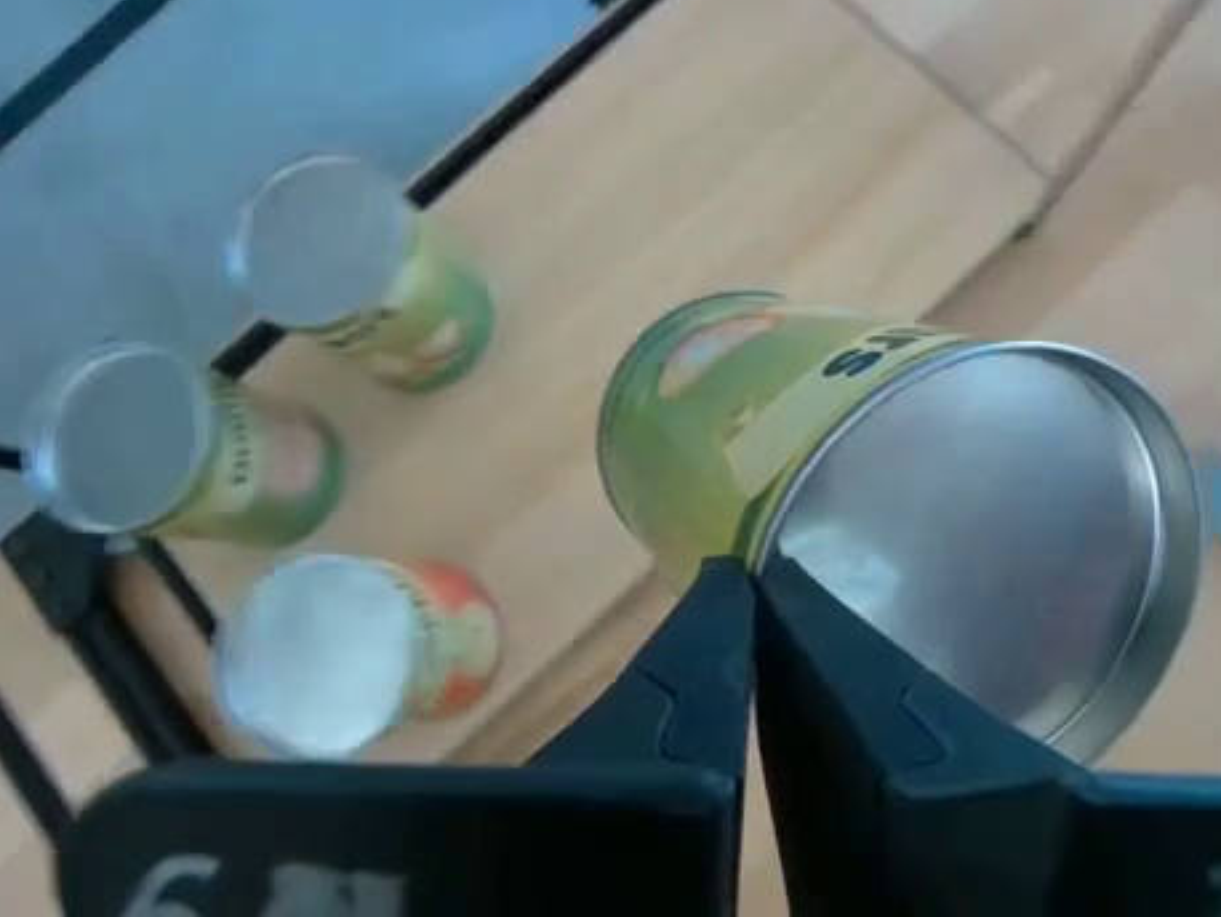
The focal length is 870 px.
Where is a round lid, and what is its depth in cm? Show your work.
Location: (318, 249)
Edges: (277, 323), (362, 163)
Apparent size = sqrt((362 - 277)^2 + (323 - 163)^2) = 181 px
True size: about 6.6 cm
Depth = focal length * true size / apparent size = 870 * 6.6 / 181 = 31.7 cm
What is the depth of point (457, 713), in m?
0.36
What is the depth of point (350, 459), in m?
0.39
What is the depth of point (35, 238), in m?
1.49
